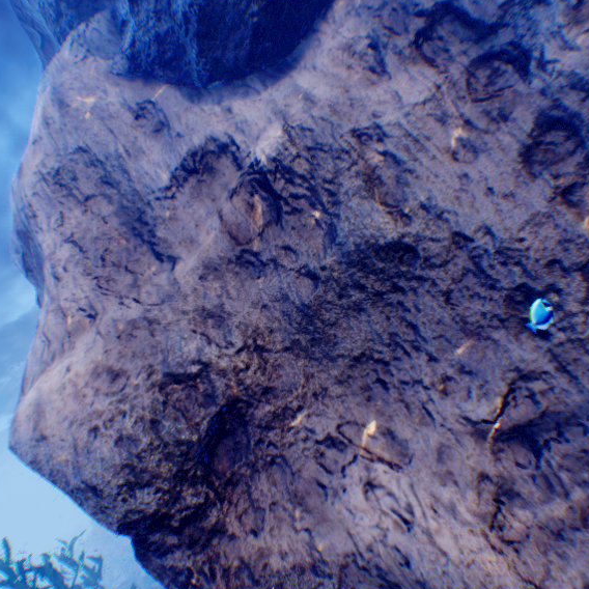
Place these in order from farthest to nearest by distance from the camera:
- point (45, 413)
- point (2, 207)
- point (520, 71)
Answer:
point (2, 207), point (520, 71), point (45, 413)

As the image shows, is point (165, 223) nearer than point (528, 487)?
No

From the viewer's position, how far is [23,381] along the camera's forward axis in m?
3.39

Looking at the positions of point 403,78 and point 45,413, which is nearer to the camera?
point 45,413

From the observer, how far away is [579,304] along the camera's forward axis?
303cm

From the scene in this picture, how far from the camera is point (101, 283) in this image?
3.61 m

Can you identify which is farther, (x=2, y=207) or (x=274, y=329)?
(x=2, y=207)

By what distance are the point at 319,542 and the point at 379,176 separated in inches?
139

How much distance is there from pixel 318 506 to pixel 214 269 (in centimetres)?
264

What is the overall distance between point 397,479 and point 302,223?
2.64 m

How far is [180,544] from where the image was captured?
2733mm

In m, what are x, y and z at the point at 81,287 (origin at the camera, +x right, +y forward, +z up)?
(-2.32, 3.54, 0.07)

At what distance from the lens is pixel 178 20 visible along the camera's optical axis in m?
3.71

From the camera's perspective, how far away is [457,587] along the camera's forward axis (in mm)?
2611

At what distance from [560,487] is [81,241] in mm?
5429

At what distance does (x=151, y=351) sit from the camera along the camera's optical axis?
316 cm

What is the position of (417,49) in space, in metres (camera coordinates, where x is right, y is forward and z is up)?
(1.28, 3.57, 2.56)

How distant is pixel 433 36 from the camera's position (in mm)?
3550

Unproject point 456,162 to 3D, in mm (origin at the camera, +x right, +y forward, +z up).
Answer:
(1562, 3289, 1274)

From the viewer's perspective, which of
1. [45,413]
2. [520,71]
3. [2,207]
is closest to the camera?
[45,413]

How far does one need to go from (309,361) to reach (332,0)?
13.7 ft

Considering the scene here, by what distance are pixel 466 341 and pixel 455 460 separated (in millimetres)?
1110

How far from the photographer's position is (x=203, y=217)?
12.6 ft
